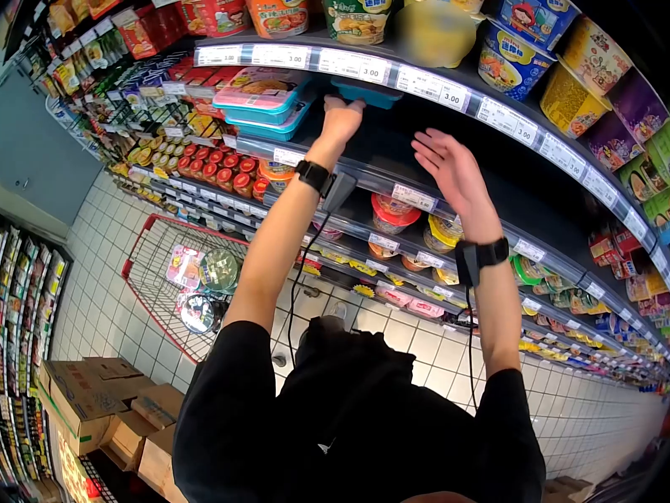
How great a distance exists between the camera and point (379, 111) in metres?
0.583

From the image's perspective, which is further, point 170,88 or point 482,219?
point 170,88

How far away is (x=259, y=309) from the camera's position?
13.95 inches

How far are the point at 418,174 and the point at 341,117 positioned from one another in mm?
232

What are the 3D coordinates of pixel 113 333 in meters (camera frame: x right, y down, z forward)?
(-1.857, 0.700, 1.502)

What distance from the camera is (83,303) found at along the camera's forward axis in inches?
61.08

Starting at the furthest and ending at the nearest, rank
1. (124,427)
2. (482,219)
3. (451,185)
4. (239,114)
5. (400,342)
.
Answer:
(400,342) > (124,427) > (239,114) > (451,185) > (482,219)

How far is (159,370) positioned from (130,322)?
50.6 centimetres

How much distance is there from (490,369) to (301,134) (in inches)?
25.27

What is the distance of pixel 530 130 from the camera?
251 millimetres

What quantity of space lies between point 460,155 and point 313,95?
37.8cm

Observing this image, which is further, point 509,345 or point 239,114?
point 239,114

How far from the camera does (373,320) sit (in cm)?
165.4

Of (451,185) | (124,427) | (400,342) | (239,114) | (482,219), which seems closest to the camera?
(482,219)

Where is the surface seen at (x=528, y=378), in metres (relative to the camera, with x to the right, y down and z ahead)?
(1.672, 1.071, 1.547)

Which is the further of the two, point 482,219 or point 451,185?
point 451,185

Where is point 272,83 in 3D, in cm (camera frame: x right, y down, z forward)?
(-12.5, -35.3, 44.9)

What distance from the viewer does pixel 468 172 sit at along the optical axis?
31.8 cm

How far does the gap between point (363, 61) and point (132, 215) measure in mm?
2490

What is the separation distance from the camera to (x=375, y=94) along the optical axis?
55.1 centimetres

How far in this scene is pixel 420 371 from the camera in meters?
1.594

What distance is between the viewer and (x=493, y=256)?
32.8 cm

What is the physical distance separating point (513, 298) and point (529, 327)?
115.9 centimetres
